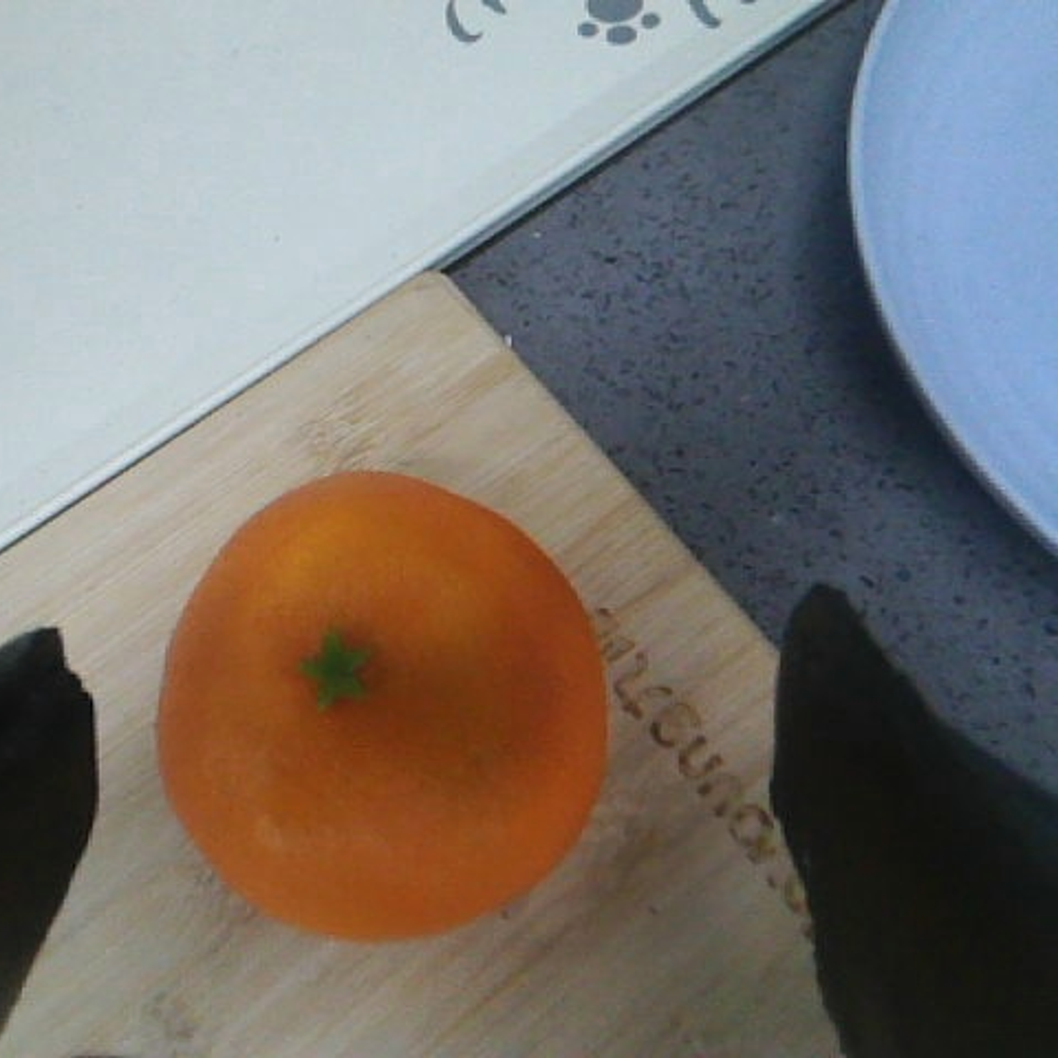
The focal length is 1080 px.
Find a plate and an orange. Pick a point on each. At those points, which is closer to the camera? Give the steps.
Plate: pixel (1010, 120), depth: about 25.6 cm
Orange: pixel (382, 699), depth: about 15.9 cm
Comparison: 15.9 < 25.6
Closer: orange
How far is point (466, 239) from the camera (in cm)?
25.1
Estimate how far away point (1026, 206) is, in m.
0.25
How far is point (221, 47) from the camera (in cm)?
29.3
